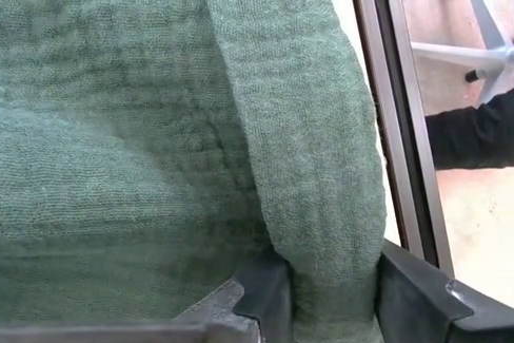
**Question:** How much must you move, and which ways, to put your fingers on the cloth seen at <166, 133>?
A: 5.1 cm right, then 3.7 cm up, then 0.8 cm forward B: 5.1 cm right, then 3.7 cm down, then 0.8 cm forward C: 5.1 cm left, then 3.7 cm up, then 0.8 cm forward D: 5.1 cm left, then 3.7 cm down, then 0.8 cm forward
**Answer:** C

